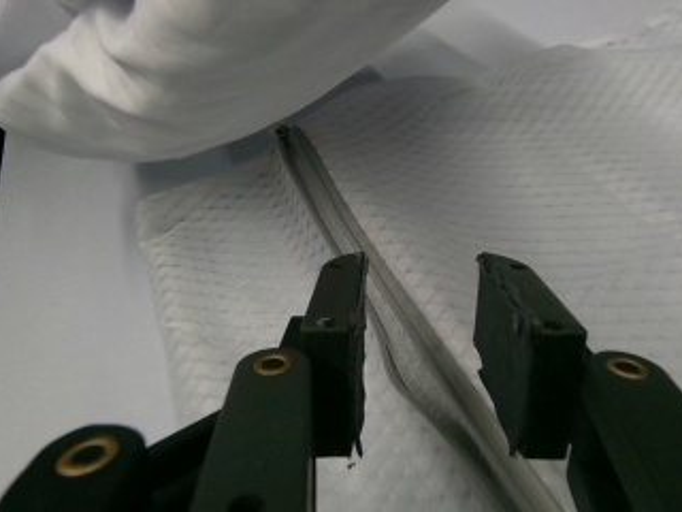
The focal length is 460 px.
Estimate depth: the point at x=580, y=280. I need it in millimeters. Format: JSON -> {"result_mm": 154}
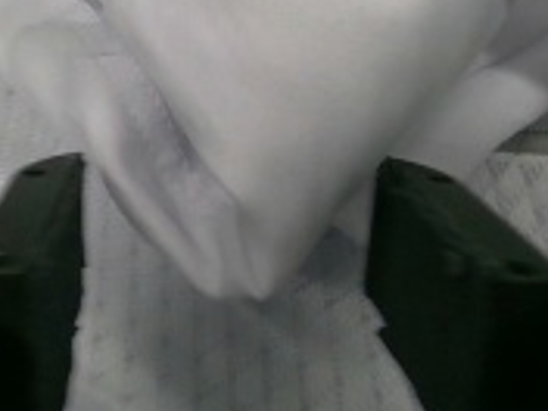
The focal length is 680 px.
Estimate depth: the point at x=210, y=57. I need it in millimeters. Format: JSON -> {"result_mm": 96}
